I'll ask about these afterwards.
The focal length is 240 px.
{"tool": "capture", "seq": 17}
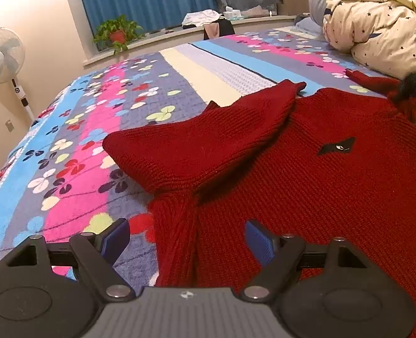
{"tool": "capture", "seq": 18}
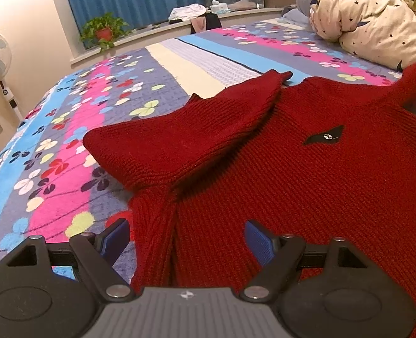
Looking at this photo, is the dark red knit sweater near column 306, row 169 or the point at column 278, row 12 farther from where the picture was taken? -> the point at column 278, row 12
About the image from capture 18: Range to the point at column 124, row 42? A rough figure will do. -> 162 cm
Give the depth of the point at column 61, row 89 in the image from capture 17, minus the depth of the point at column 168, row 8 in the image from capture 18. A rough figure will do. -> -41 cm
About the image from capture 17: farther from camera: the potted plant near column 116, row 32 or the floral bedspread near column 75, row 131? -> the potted plant
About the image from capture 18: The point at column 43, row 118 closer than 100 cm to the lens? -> yep
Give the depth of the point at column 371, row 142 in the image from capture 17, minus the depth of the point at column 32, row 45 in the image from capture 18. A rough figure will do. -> -100 cm
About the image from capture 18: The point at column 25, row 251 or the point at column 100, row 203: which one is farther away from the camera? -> the point at column 100, row 203
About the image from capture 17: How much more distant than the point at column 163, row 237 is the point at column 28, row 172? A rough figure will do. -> 21 cm
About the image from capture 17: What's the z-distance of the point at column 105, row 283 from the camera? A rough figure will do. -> 6 cm
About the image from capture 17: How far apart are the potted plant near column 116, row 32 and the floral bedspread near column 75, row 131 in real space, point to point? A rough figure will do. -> 163 cm
